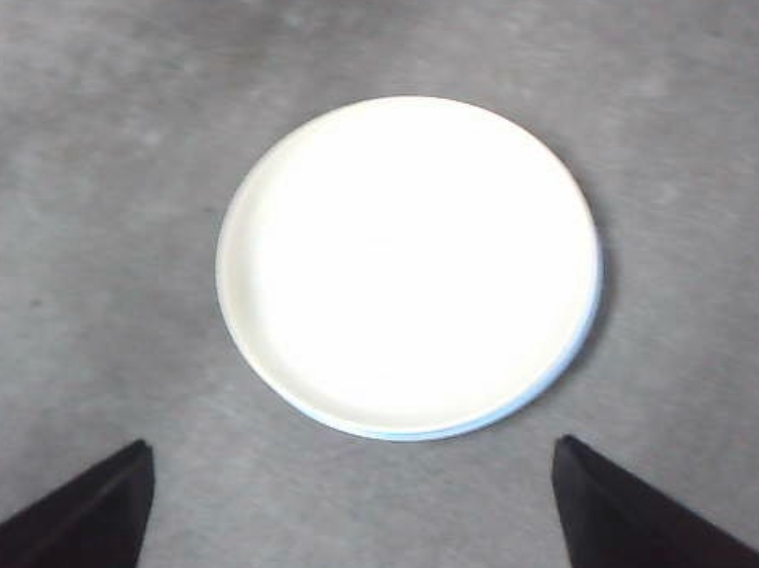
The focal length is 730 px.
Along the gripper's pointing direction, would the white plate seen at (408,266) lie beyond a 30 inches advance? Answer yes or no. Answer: No
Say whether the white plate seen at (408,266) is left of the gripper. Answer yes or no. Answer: No
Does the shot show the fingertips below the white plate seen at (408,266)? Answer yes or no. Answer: Yes
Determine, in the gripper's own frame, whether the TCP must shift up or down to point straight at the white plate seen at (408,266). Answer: Down
